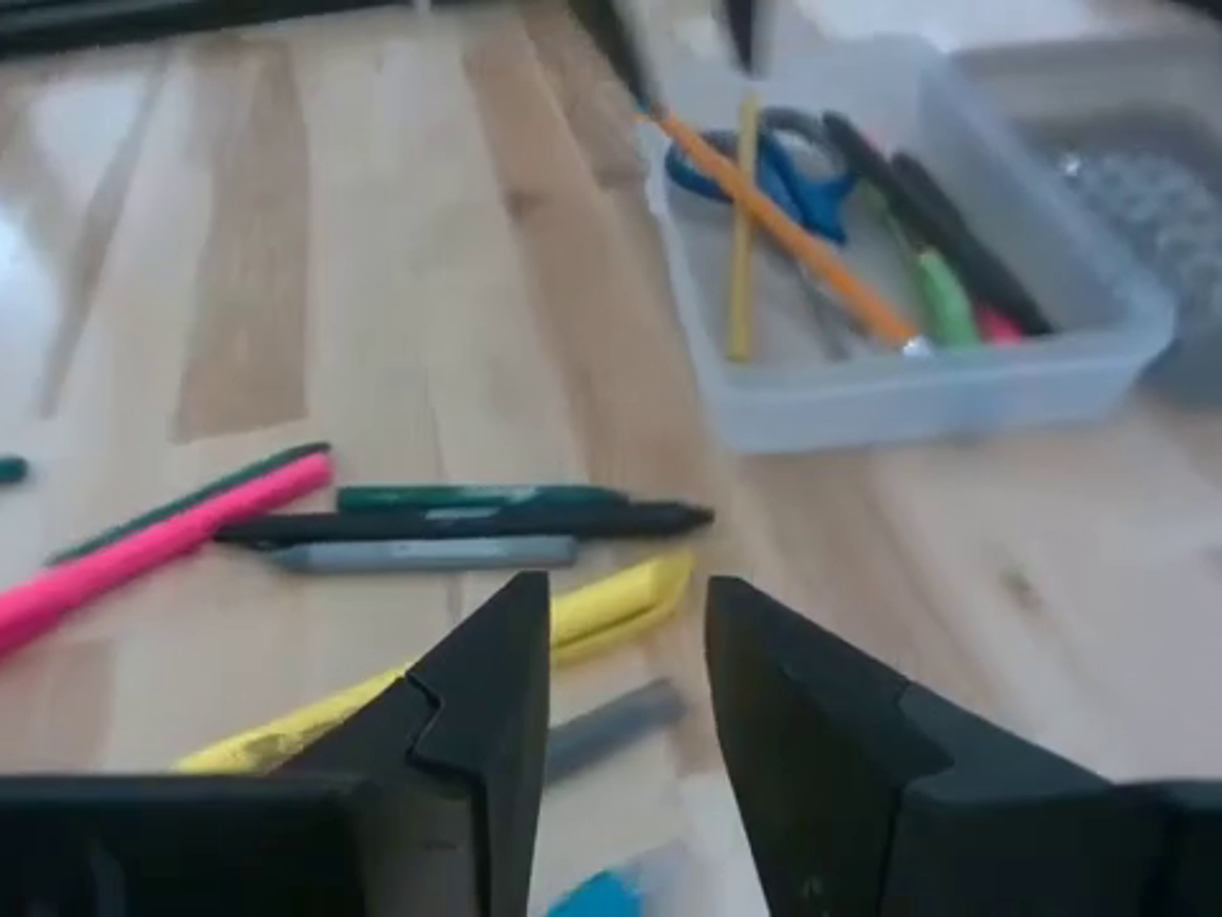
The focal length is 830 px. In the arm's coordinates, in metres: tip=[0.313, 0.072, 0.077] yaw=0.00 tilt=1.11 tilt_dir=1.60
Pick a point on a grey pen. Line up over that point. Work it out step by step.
Grey pen: pixel (528, 551)
Going straight down, the gripper lands at: (627, 853)
Gap right in the image ≈ -0.022 m
Gap up in the image ≈ 0.078 m
Image right, in the arm's axes = (cos(yaw), sin(yaw)) = (cos(0.00), sin(0.00)) = (1.000, 0.000)
Image up, in the arm's axes = (-sin(yaw), cos(yaw)) = (0.000, 1.000)
Move = gap right · image right + gap up · image up = -0.022 · (1.000, 0.000) + 0.078 · (0.000, 1.000) = (-0.022, 0.078) m
Goal = tip + move = (0.313, 0.072) + (-0.022, 0.078) = (0.291, 0.150) m
Length of the move = √((-0.022)² + 0.078²) = 0.081 m
Lined up already (within 0.02 m)? 0.081 ≥ 0.02, so no
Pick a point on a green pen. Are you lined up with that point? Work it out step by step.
Green pen: pixel (1, 469)
Going straight down, the gripper lands at: (627, 853)
Gap right in the image ≈ -0.198 m
Gap up in the image ≈ 0.121 m
Image right, in the arm's axes = (cos(yaw), sin(yaw)) = (cos(0.00), sin(0.00)) = (1.000, 0.000)
Image up, in the arm's axes = (-sin(yaw), cos(yaw)) = (0.000, 1.000)
Move = gap right · image right + gap up · image up = -0.198 · (1.000, 0.000) + 0.121 · (0.000, 1.000) = (-0.198, 0.121) m
Goal = tip + move = (0.313, 0.072) + (-0.198, 0.121) = (0.115, 0.193) m
Length of the move = √((-0.198)² + 0.121²) = 0.232 m
Lined up (within 0.02 m)? 0.232 ≥ 0.02, so no
